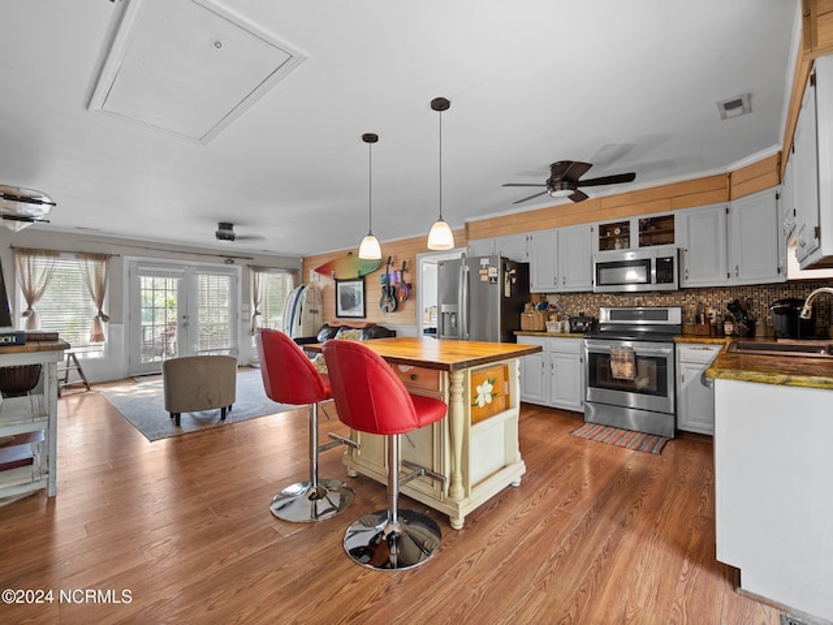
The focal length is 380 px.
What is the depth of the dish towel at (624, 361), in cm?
366.0
